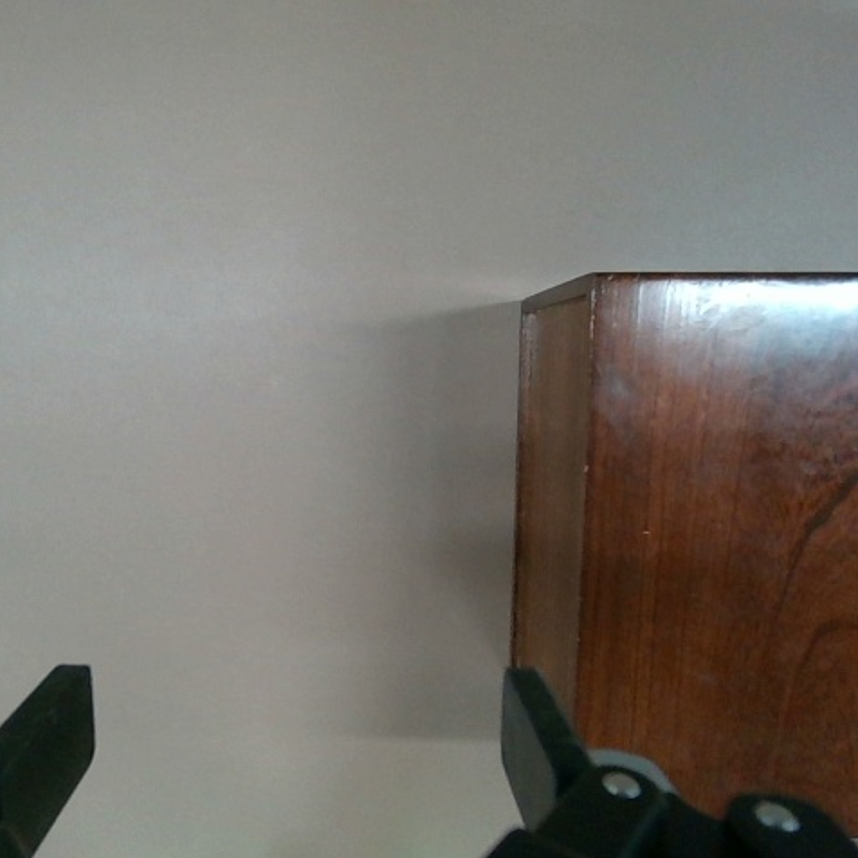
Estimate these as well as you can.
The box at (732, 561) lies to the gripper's right.
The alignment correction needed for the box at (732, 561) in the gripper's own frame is 24.2 cm to the right and 3.1 cm down.
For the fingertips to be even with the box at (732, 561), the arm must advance 24.6 cm.
